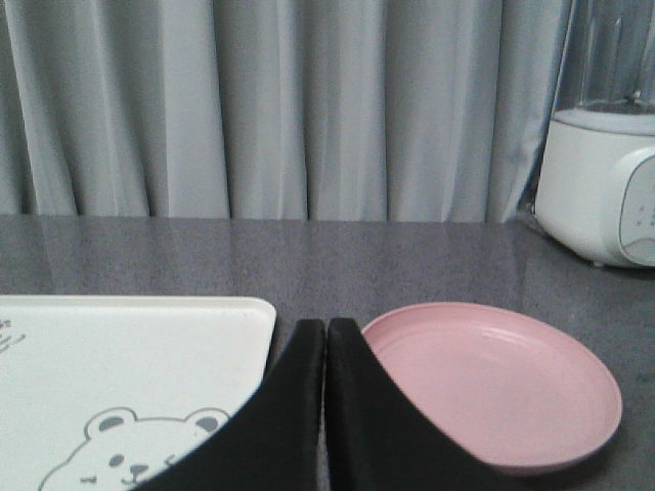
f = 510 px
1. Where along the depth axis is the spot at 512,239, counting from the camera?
734 mm
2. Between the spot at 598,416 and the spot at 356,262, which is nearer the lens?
the spot at 598,416
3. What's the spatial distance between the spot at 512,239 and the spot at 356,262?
243 mm
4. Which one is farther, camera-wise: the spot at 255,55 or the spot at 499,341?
the spot at 255,55
